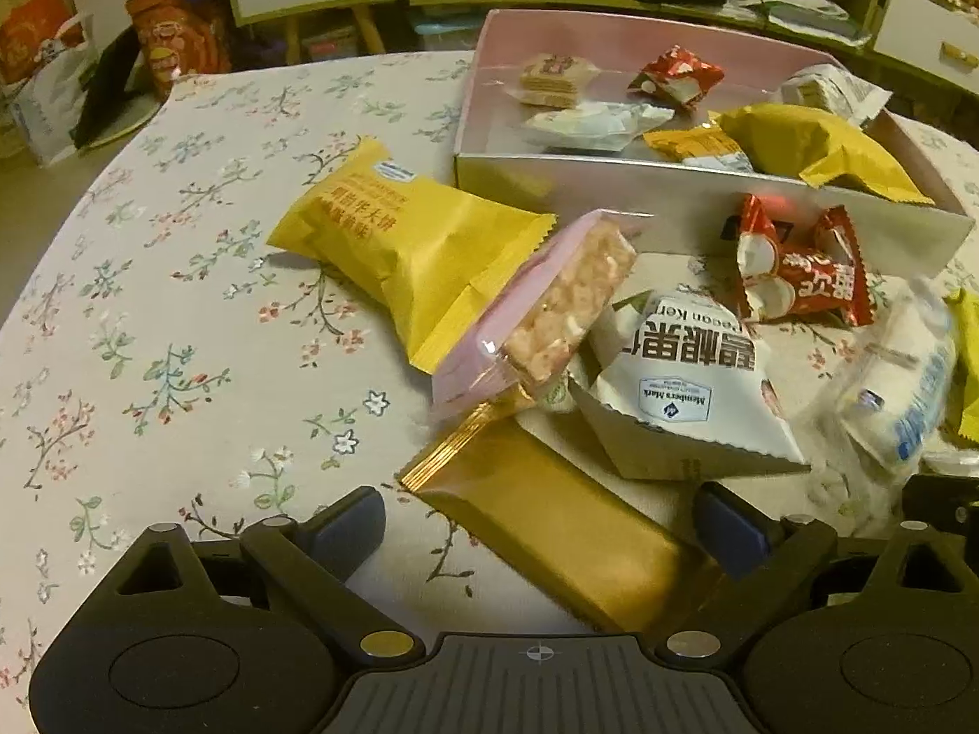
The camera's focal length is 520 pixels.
If you removed whichever of the red packet seen at [799, 269] or the pink cereal bar is further left in the image, which would remain? The red packet.
Which way does the white pecan packet seen at [688, 387] travel if it's shoved outward, away from the photo's middle, right or left? Right.
With pixel rows counted downward from the top edge, which has the smaller row number, the white pecan packet seen at [688, 387] or the red packet seen at [799, 269]? The red packet.
If the red packet seen at [799, 269] were turned to face toward the pink cereal bar, which way would it face in the image, right or left? Left.
